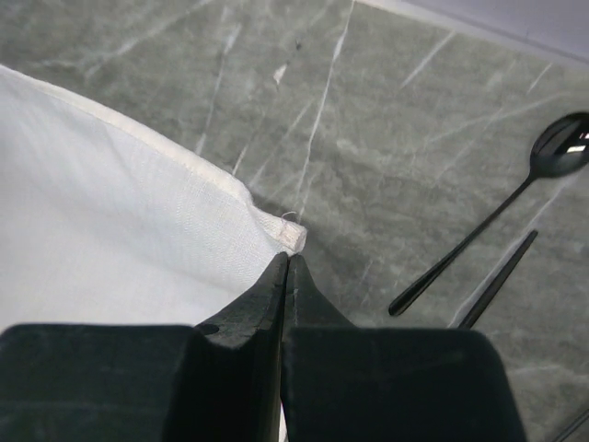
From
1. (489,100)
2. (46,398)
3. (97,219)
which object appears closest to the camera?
(46,398)

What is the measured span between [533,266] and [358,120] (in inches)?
7.06

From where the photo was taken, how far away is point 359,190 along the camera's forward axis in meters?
0.301

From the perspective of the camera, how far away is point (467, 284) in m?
0.279

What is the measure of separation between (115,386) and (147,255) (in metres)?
0.308

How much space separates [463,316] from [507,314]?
3.2 centimetres

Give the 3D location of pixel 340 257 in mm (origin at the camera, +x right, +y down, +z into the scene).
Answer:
(32, 31, 296)

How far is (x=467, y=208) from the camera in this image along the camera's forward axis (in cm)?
28.6

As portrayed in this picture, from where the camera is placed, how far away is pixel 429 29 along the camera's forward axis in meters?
0.309

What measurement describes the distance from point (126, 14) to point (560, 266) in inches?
17.69

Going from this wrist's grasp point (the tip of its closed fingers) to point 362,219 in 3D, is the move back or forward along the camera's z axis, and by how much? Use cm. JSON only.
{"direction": "forward", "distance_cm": 14.8}

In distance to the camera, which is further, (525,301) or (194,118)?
(194,118)

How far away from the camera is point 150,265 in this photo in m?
0.316

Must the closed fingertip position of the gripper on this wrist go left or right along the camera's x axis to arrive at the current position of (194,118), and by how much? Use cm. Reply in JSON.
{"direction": "left", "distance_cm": 9.3}

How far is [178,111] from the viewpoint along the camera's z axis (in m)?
0.334

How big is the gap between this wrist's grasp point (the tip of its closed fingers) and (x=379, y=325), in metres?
0.165

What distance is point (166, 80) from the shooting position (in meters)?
0.340

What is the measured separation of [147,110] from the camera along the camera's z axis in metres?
0.339

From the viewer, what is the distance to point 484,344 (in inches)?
1.30

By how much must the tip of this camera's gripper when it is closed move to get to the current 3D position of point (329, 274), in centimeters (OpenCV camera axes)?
(2.8, 2.7, 14.6)

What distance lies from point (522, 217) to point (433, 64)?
14.5 centimetres

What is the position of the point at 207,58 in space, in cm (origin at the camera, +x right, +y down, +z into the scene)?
(-8.8, -15.0, 33.7)

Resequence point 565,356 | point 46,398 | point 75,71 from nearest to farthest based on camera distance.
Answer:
point 46,398 < point 565,356 < point 75,71

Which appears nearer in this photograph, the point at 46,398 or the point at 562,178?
the point at 46,398

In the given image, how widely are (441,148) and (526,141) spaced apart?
0.066 m

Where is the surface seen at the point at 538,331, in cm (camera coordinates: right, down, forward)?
(17.7, 8.4, 26.7)
